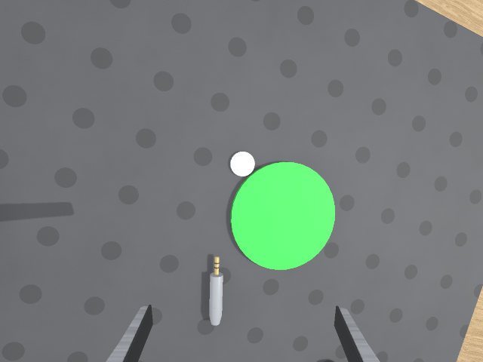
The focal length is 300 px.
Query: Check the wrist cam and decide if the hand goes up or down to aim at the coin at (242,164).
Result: up
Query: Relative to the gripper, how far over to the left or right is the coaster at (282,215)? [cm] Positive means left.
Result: -3.1
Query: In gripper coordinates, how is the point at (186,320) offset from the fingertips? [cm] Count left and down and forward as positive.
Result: 4.5, 9.1, 10.4
